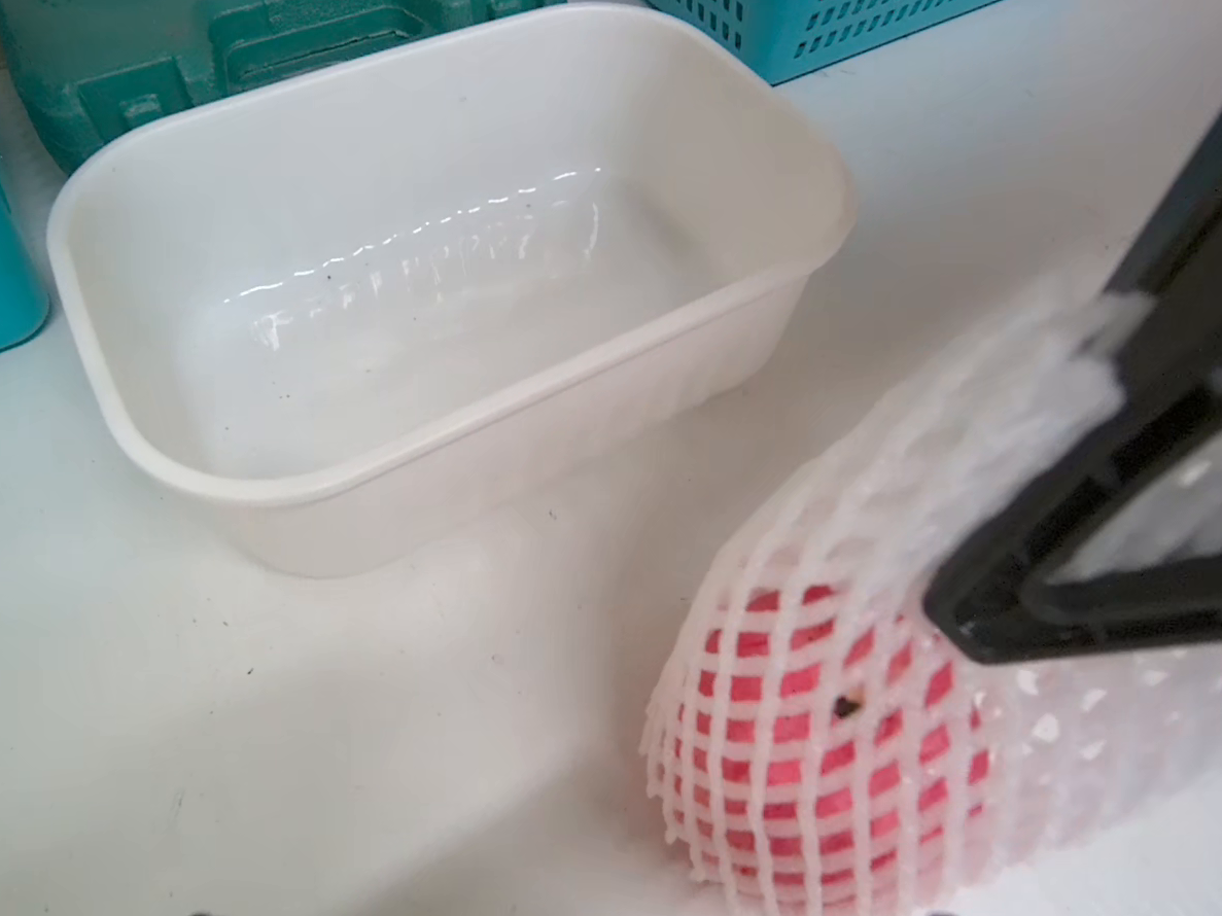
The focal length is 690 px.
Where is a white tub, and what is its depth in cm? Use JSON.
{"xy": [360, 493], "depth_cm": 18.6}
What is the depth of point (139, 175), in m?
0.230
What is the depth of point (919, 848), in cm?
14.4
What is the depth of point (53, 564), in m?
0.227
